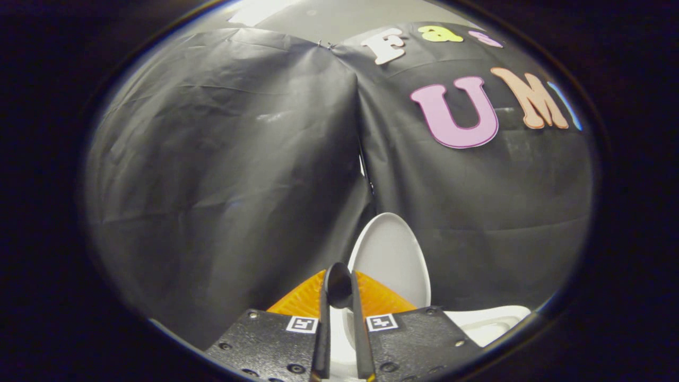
Q1. What's the distance to point (315, 141) from the camera position?
A1. Approx. 17.9 inches

Q2. Would you say point (243, 249) or point (462, 249) is farther from the camera?
A2. Point (462, 249)

Q3. depth check: point (216, 110) vs point (422, 142), which is farther
A3. Point (422, 142)

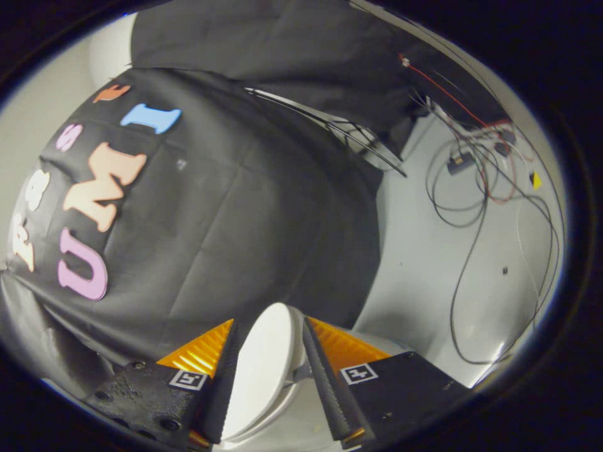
Q4. What's the distance to the floor at (418, 263) from the camera position?
A4. Approx. 17.7 inches

Q5. depth check: point (445, 235) vs point (190, 181), which is farther
A5. Point (190, 181)

